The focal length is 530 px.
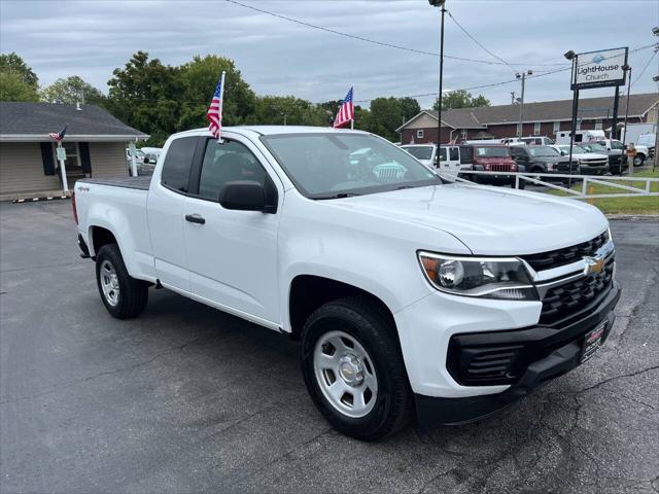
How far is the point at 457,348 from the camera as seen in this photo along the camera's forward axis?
2598mm

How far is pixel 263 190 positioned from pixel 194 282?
133 cm

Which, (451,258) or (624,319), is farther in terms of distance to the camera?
(624,319)

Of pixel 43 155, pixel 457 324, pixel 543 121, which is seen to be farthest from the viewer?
pixel 543 121

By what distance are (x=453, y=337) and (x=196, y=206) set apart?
98.0 inches

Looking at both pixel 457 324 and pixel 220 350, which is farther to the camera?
pixel 220 350

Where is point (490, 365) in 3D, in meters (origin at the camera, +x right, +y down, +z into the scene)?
(0.79, 0.58, 2.62)

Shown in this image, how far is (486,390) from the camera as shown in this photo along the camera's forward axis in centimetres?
268

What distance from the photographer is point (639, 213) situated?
12.3 metres

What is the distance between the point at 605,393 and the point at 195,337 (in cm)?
358

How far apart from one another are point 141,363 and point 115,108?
55022 mm

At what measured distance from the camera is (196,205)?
4281 millimetres

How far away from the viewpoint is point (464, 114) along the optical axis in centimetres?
7388

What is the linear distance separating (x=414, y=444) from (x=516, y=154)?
22472mm

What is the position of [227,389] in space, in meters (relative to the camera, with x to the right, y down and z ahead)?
(-0.78, 1.08, 4.05)

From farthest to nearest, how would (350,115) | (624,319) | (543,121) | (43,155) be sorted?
1. (543,121)
2. (43,155)
3. (350,115)
4. (624,319)

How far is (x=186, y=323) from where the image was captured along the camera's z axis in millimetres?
5629

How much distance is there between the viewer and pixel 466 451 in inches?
123

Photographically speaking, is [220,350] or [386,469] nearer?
[386,469]

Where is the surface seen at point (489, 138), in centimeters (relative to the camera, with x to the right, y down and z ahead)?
(2088, -1416, 6950)

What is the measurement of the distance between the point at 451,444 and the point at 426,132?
72.6 meters

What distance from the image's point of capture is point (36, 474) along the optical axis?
10.0 ft

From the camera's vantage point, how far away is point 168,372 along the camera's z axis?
443 centimetres
